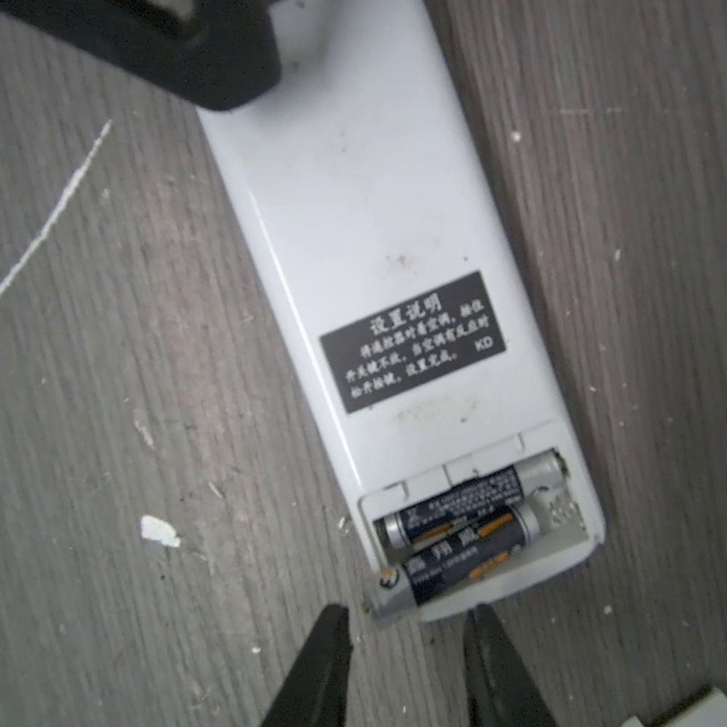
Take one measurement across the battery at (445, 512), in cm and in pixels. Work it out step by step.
Physical span ≈ 4.3 cm
Edges: (382, 540), (561, 462)
Apparent span = √((561 − 382)² + (540 − 462)²) = 195 px
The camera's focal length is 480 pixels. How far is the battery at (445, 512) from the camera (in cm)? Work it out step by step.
Depth = focal length × physical span / apparent span = 480 × 4.3 / 195 = 10.6 cm
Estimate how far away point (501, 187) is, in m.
0.12
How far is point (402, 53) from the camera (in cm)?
10.0
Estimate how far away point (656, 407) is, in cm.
12.2
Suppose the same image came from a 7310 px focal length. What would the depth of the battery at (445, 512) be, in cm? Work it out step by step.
Depth = focal length × physical span / apparent span = 7310 × 4.3 / 195 = 161.2 cm
